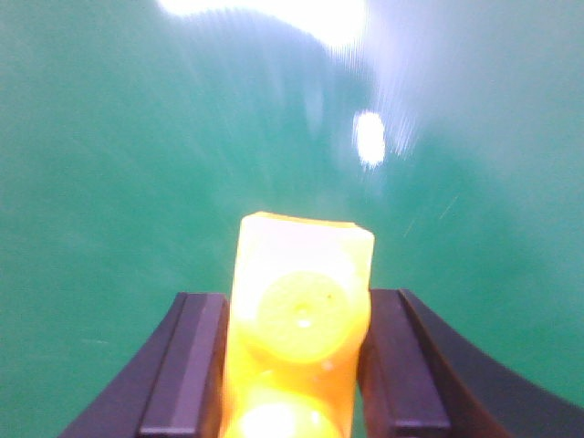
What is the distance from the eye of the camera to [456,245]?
0.240m

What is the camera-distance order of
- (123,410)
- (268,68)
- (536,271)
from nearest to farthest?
(123,410), (536,271), (268,68)

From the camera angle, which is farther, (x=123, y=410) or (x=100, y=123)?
(x=100, y=123)

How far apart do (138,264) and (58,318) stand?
0.165 feet

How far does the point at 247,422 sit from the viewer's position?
0.304 ft

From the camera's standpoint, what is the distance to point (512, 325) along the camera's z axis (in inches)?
9.14

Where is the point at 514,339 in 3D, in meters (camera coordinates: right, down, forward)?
(0.112, 0.068, 0.231)

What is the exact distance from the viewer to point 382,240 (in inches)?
9.56

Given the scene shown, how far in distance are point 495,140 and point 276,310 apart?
20.0 centimetres

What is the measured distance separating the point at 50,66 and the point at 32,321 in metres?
0.148

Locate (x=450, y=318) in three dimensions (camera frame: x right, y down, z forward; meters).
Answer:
(0.081, 0.058, 0.235)

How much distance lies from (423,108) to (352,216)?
0.239 ft

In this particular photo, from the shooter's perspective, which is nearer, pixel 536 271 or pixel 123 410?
pixel 123 410

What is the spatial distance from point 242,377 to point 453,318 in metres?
0.166

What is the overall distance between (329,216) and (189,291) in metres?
0.086

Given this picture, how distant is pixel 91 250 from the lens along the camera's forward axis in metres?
0.250

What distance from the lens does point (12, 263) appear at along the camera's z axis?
0.827ft

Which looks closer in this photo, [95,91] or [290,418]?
[290,418]

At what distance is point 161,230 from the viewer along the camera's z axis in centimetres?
25.0

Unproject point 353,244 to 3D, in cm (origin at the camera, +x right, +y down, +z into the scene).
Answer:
(1.4, 0.9, 10.5)

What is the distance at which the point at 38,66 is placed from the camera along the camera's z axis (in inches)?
10.68

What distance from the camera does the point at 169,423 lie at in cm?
7.3

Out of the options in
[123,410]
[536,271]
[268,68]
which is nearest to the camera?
[123,410]
